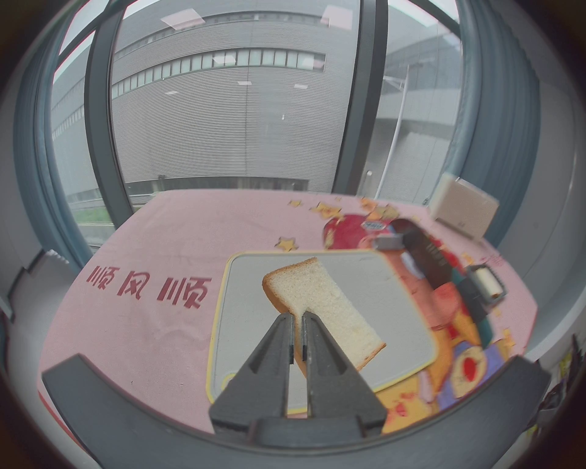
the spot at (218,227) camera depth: 12 in
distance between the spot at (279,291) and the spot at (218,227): 10 in
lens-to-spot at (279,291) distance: 4 in
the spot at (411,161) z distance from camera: 32 in
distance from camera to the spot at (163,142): 24 in
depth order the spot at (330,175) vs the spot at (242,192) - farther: The spot at (330,175)
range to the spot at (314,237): 12 in
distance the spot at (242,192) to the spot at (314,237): 11 in
